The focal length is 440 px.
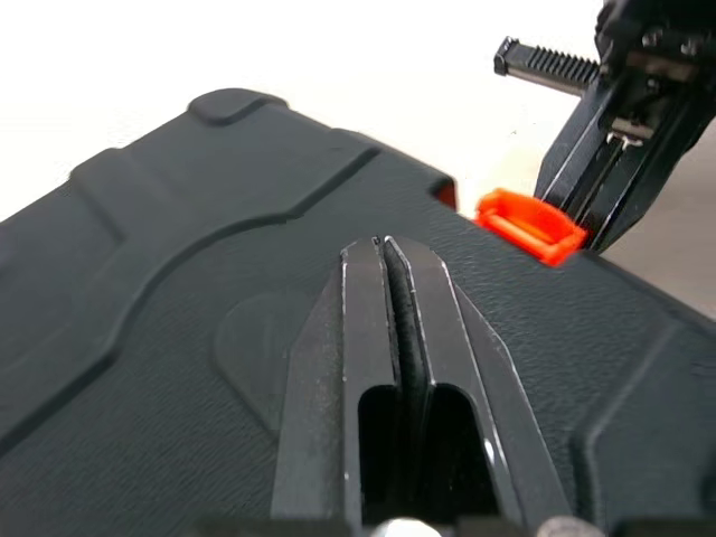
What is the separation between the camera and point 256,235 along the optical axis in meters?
0.145

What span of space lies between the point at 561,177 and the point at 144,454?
14.3 centimetres

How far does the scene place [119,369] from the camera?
0.414 feet

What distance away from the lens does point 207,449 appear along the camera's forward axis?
0.100 metres

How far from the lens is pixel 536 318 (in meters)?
0.111

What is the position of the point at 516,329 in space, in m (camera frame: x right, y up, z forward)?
(0.039, -0.015, 0.110)

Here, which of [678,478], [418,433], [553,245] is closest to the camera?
[418,433]

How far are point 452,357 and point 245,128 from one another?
0.571ft

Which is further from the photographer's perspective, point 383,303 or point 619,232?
point 619,232

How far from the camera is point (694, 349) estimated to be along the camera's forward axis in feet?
0.329

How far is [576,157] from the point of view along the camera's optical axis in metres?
0.143

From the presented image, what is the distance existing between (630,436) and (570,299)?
34mm

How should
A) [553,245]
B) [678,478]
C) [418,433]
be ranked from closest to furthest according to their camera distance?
[418,433], [678,478], [553,245]

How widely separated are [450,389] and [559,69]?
0.159 metres

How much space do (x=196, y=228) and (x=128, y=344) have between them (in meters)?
0.043

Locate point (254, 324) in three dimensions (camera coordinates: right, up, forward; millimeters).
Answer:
(-29, -15, 123)

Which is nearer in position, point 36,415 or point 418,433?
point 418,433

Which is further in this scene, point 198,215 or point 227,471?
point 198,215

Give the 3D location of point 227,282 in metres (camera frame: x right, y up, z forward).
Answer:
(-0.040, -0.004, 0.138)

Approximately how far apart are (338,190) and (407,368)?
9.7cm

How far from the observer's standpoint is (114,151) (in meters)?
0.218

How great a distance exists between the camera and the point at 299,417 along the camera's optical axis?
5.5 centimetres

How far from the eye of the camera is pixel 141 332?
0.130 m
